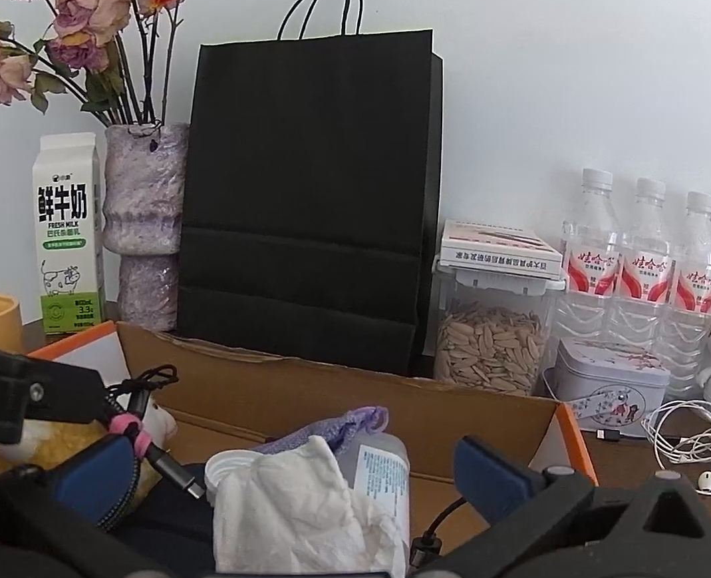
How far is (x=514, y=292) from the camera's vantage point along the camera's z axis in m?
0.406

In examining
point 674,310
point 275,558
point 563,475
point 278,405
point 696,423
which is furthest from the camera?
point 674,310

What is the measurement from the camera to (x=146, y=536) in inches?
7.29

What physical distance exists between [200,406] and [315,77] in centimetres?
31.0

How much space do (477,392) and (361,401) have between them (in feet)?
0.241

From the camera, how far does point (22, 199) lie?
70.8cm

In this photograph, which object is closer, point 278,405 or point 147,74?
point 278,405

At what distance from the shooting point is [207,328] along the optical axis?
507mm

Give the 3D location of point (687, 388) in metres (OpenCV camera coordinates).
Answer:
(0.362, 0.098, 0.438)

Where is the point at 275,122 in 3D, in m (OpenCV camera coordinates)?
(-0.074, -0.161, 0.453)

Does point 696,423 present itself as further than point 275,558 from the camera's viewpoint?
Yes

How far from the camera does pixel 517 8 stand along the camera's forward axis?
18.16 inches

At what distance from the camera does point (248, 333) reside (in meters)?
0.492

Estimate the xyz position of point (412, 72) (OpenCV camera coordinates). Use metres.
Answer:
(0.052, -0.186, 0.396)

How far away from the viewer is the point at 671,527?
0.070 meters

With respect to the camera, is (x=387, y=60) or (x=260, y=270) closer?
(x=387, y=60)

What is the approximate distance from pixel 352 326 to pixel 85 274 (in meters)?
0.305

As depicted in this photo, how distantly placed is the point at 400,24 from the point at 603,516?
1.771 ft

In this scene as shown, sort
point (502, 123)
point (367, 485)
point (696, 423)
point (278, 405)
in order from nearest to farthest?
point (367, 485), point (278, 405), point (696, 423), point (502, 123)

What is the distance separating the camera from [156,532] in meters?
0.188

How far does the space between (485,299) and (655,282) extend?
18.9 centimetres

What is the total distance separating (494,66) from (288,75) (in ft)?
0.722

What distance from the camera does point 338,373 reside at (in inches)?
12.09
